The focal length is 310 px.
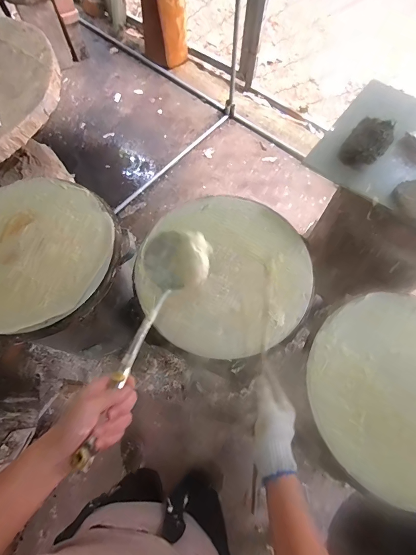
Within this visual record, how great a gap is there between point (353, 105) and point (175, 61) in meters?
1.85

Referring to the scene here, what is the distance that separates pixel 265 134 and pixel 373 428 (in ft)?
6.06

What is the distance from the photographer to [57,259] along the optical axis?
722mm

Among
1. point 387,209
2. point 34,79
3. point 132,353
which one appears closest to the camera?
point 132,353

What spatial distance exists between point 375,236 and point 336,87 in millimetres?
1773

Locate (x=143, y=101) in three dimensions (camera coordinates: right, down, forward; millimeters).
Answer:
(-437, -1188, 2124)

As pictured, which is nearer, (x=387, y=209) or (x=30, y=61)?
(x=387, y=209)

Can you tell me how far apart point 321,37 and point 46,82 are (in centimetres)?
167.8

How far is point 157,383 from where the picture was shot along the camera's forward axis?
4.637 ft

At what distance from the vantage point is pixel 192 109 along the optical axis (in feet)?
6.80

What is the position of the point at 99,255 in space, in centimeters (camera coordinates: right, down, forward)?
(-24.7, -4.9, 71.7)

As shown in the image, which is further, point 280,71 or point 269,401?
point 280,71

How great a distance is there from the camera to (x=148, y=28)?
2184mm

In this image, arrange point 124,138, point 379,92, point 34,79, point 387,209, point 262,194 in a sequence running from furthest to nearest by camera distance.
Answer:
point 124,138
point 262,194
point 34,79
point 379,92
point 387,209

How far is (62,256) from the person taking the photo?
0.72 meters

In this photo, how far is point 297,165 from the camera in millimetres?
1886

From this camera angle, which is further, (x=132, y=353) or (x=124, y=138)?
(x=124, y=138)

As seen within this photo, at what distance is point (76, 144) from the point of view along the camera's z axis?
6.440ft

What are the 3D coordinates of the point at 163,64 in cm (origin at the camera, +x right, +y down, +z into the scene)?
(-29.9, -144.6, 213.7)

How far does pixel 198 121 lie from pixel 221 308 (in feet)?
5.61

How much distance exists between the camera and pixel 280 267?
70.8 centimetres

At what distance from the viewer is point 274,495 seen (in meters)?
0.44

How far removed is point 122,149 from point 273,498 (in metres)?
2.01
